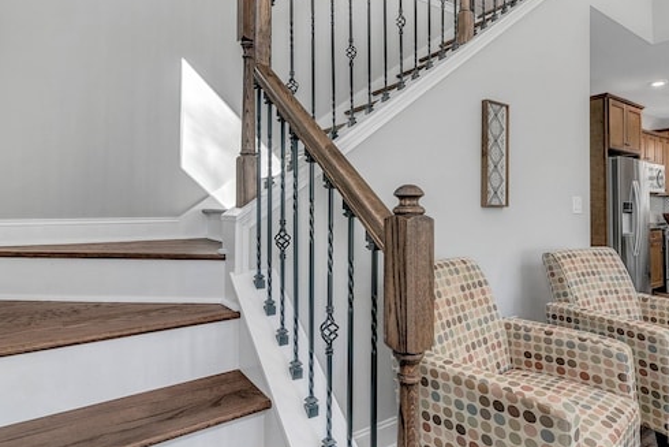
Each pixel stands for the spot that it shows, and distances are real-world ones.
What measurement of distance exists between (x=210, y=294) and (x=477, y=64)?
186cm

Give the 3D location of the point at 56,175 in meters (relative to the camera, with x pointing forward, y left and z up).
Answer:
(2.60, 1.51, 0.27)

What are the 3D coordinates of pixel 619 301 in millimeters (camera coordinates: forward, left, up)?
(2554, -1685, -460)

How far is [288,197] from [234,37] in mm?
1754

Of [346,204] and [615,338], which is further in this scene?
[615,338]

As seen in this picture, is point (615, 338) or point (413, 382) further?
point (615, 338)

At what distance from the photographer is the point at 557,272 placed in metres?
2.50

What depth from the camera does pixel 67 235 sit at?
2.62 metres

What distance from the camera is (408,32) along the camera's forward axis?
12.4 ft

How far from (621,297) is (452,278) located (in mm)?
1308

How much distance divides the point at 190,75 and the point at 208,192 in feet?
2.43

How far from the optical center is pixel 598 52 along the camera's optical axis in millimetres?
4079

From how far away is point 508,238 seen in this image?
2.65 meters

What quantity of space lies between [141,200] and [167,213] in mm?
167

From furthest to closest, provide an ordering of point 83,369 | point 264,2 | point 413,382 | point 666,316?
point 666,316 > point 264,2 > point 83,369 > point 413,382

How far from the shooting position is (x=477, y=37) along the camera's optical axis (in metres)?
2.44

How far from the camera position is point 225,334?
61.6 inches

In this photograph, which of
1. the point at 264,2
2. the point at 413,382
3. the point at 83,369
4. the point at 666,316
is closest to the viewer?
the point at 413,382

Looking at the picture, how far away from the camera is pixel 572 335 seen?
193 cm

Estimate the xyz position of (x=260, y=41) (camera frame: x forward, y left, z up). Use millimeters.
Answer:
(1775, 287, 714)

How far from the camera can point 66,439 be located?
1185 mm

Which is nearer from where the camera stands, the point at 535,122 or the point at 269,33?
the point at 269,33

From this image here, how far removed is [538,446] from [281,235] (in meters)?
1.03
